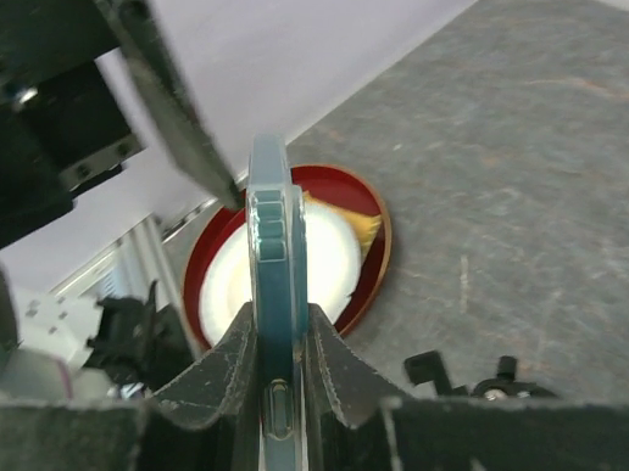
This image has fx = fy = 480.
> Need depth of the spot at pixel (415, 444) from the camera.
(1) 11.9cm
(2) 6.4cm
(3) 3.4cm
3
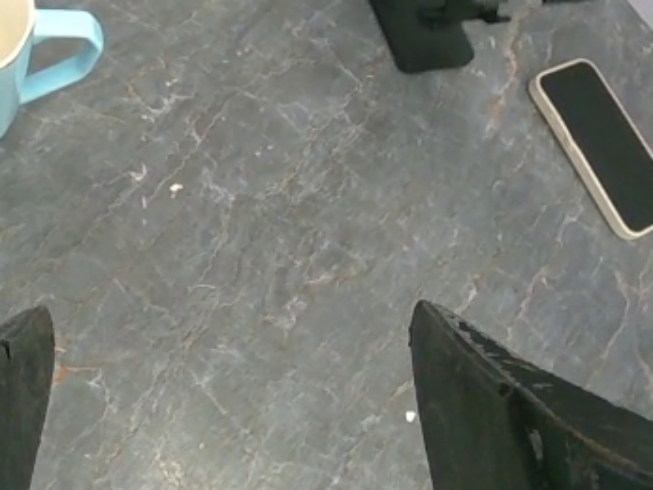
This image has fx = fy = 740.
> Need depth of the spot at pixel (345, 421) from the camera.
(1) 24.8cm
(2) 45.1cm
2
